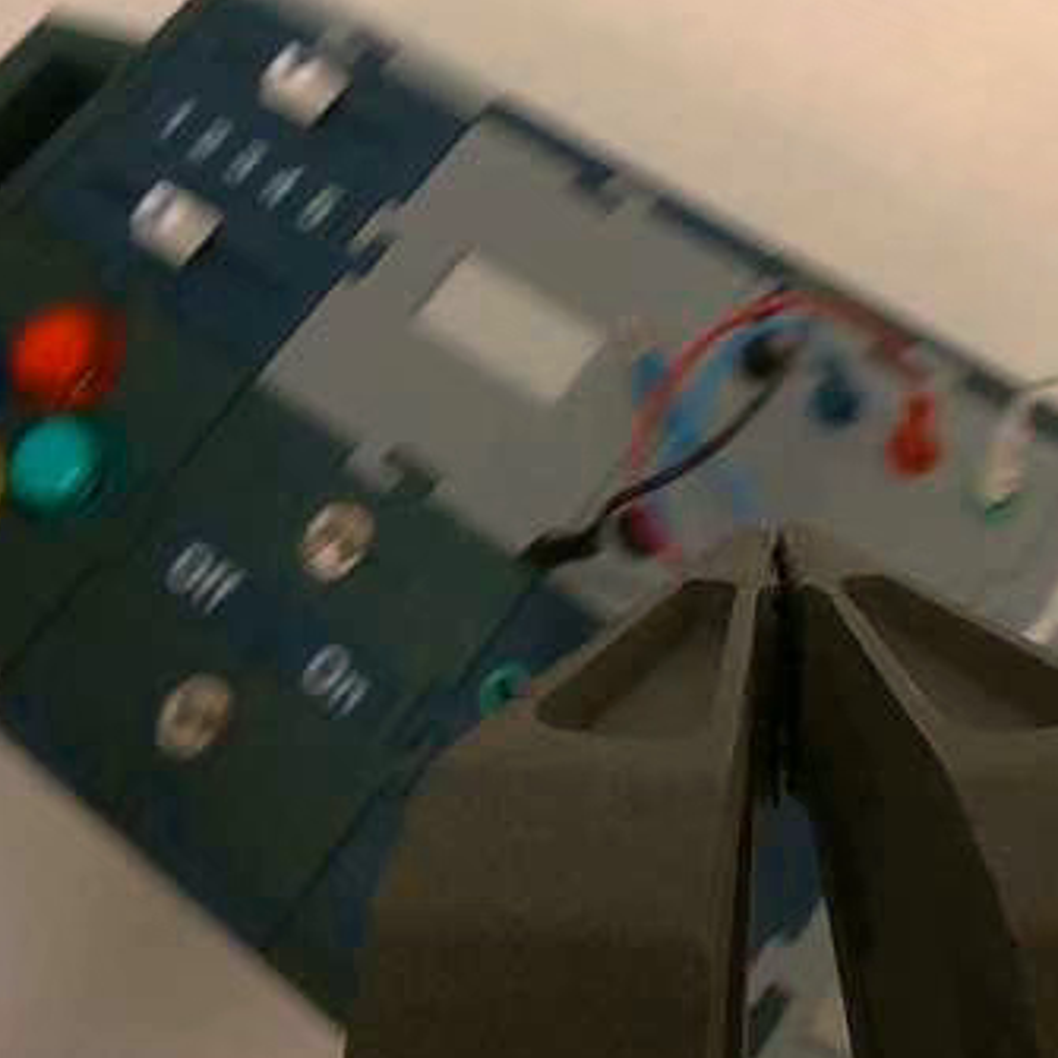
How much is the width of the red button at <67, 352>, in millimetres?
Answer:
29 millimetres
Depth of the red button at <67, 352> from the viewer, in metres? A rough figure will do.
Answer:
It's roughly 0.36 metres from the lens.
